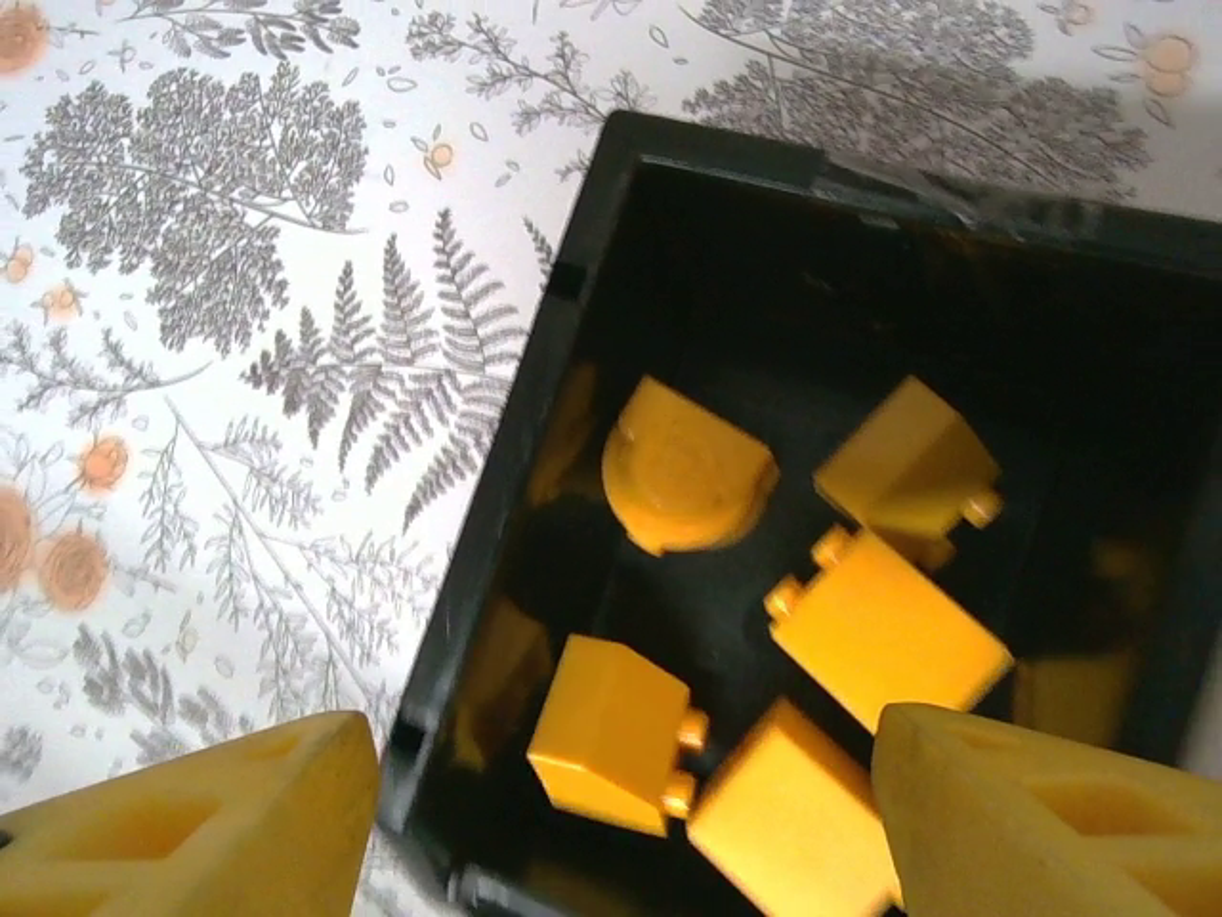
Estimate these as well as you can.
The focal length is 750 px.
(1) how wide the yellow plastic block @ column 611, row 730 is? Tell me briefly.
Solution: My estimate is 1.3 inches.
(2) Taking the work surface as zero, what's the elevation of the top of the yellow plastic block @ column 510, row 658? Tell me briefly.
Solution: It reaches 2.8 inches.
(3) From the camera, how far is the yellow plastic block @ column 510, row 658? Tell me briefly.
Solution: Looks like 6.1 inches.
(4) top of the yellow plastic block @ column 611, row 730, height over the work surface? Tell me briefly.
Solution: It reaches 1.7 inches.
